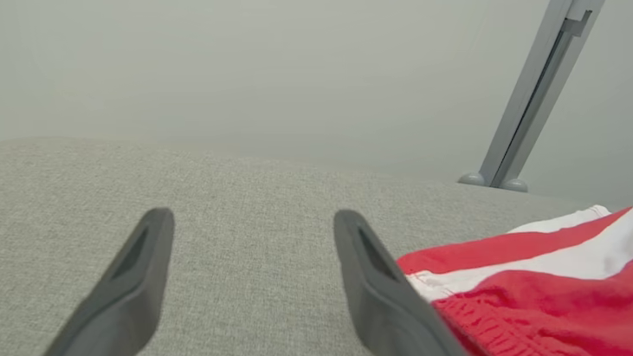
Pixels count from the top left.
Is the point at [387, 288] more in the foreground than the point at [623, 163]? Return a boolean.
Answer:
true
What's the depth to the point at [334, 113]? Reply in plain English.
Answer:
Maybe 69.5 cm.
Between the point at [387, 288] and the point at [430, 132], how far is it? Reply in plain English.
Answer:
I get 65.6 cm.
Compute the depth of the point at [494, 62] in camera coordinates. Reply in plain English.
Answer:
65.3 cm or so.
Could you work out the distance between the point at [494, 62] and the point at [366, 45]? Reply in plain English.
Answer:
roughly 18.7 cm
